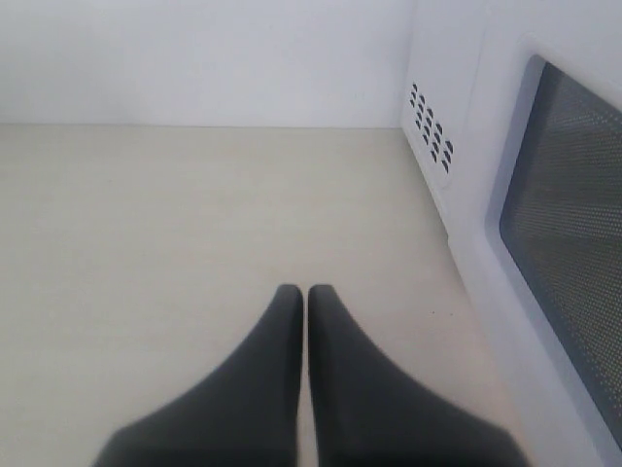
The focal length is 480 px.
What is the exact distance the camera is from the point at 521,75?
1.030 feet

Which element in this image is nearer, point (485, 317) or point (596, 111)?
point (596, 111)

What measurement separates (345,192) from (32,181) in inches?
14.08

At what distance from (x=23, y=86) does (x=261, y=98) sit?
1.034ft

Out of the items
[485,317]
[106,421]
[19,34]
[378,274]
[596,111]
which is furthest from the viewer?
[19,34]

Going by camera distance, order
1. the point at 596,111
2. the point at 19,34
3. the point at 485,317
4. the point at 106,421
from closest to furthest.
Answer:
1. the point at 596,111
2. the point at 106,421
3. the point at 485,317
4. the point at 19,34

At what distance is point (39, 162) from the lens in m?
0.588

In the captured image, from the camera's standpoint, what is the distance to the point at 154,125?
2.249 feet

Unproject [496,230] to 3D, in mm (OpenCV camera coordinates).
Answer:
(142, 14, 364)

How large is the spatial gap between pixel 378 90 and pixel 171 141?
11.37 inches

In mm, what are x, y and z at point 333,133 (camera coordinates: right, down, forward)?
(35, -110, 674)

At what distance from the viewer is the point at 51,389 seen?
32.5 centimetres

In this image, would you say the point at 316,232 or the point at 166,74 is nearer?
the point at 316,232

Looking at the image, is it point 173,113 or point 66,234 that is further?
point 173,113

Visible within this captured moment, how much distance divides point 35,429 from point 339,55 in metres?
0.514

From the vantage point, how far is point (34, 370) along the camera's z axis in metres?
0.338

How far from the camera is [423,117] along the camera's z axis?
53.6 cm

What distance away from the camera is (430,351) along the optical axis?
35.4 cm

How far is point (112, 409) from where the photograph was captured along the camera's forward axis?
0.313 m

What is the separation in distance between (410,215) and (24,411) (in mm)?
369

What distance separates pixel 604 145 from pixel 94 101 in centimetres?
61.6

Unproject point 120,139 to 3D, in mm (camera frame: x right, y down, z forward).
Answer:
(-255, -97, 649)

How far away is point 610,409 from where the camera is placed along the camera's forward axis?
23.0 centimetres
